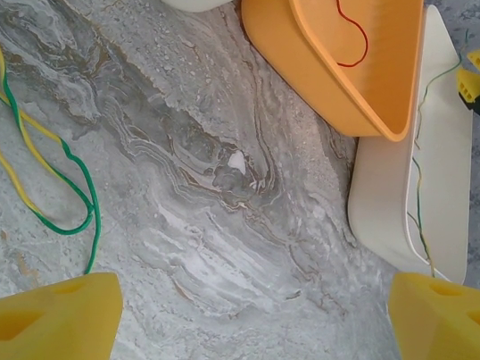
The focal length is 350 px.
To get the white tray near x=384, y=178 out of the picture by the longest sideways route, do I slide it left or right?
Left

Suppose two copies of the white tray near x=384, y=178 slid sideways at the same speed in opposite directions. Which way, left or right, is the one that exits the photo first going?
Right

